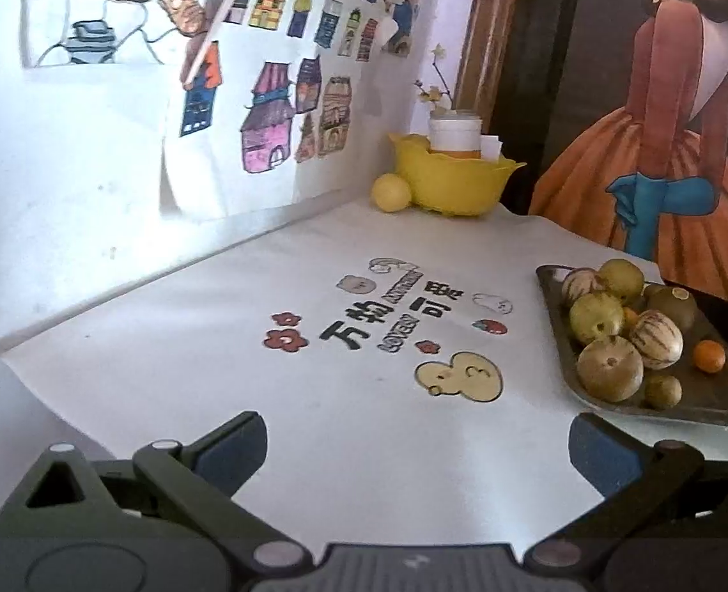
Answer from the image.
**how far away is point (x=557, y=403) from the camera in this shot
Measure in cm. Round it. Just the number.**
31

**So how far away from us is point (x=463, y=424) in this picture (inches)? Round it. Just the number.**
11

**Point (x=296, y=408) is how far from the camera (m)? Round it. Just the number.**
0.27

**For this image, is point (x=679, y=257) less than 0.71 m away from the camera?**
Nope.

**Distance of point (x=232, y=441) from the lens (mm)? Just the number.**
114

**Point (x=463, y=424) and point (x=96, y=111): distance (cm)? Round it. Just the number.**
32

